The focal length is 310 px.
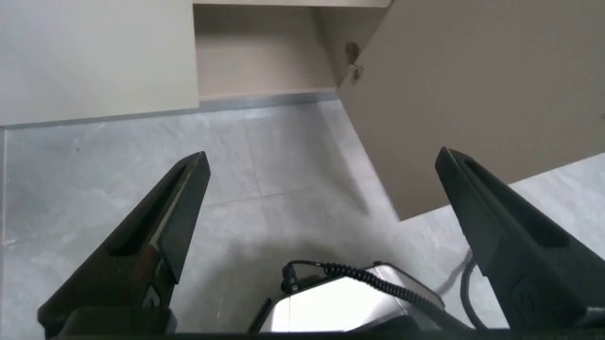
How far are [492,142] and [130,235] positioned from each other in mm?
571

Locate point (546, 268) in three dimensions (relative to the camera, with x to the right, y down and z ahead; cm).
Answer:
(6.0, 2.3, 7.4)

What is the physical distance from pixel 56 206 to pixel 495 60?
90.3cm

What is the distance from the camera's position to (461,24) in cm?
49.6

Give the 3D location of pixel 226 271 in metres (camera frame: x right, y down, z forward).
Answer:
(-0.180, 0.238, 0.742)

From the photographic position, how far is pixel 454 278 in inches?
35.54

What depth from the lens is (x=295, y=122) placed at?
0.93 metres

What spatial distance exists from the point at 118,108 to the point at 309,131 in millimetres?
499

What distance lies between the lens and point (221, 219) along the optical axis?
77.7 centimetres

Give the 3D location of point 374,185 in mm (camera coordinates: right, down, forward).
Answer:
(223, 38, 935)

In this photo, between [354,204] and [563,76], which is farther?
[354,204]

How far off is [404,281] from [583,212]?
97.7 cm

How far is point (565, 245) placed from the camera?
8.1 cm

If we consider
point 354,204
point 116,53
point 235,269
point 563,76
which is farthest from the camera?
point 354,204

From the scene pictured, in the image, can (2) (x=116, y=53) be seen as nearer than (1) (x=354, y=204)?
Yes

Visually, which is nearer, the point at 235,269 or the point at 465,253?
the point at 235,269

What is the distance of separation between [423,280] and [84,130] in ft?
3.18

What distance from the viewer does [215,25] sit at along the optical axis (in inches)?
31.32

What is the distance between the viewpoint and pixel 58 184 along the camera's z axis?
689 mm

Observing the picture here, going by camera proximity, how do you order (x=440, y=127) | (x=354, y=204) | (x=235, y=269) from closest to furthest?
(x=440, y=127), (x=235, y=269), (x=354, y=204)

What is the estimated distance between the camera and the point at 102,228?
2.271ft

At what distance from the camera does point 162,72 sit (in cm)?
58.2

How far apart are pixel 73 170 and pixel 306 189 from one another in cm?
56.9
